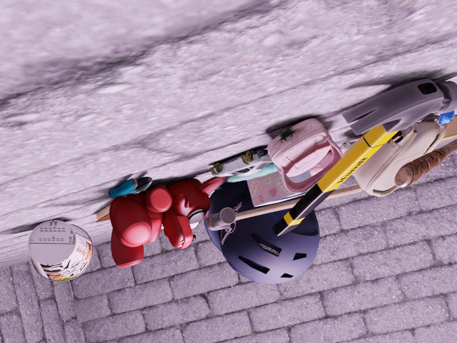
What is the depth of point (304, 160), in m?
0.58
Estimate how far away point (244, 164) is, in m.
0.66
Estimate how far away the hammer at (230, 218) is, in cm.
81.6
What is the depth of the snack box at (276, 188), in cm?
85.5
